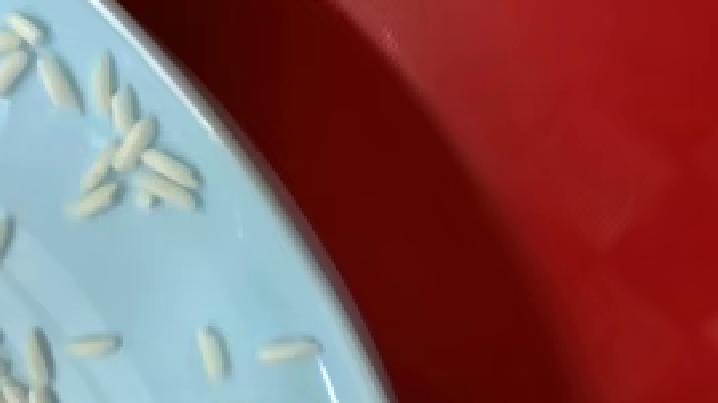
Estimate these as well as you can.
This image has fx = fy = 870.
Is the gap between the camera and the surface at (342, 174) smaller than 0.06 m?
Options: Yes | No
No
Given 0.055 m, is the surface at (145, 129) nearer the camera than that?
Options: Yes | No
No
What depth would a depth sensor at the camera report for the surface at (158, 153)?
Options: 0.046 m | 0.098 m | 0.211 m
0.098 m
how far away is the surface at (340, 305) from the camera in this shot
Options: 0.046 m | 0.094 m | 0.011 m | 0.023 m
0.094 m
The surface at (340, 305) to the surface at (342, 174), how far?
0.015 m.
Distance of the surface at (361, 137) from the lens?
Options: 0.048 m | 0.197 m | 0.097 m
0.097 m
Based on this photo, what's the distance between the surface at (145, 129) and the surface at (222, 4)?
0.016 m.
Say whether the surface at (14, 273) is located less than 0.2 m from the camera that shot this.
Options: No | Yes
Yes
